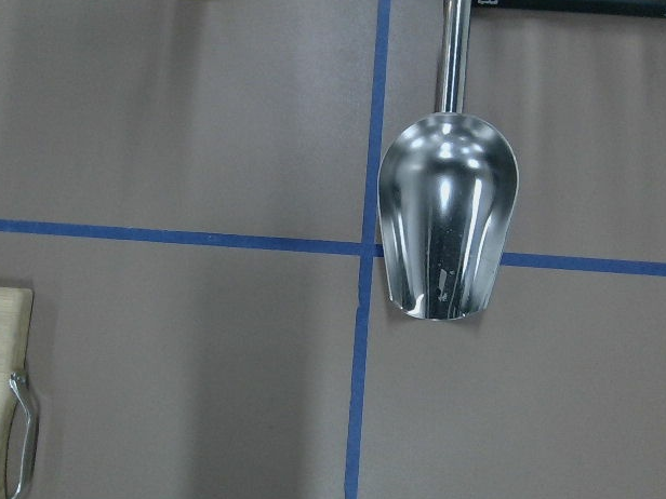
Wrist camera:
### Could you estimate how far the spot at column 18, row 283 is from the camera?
15.6 in

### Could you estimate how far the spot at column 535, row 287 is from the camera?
14.7 in

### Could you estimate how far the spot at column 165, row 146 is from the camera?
15.8 in

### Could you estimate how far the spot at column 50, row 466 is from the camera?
14.9 in

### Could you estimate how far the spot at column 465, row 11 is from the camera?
14.5 in

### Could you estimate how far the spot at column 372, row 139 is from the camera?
15.4 in

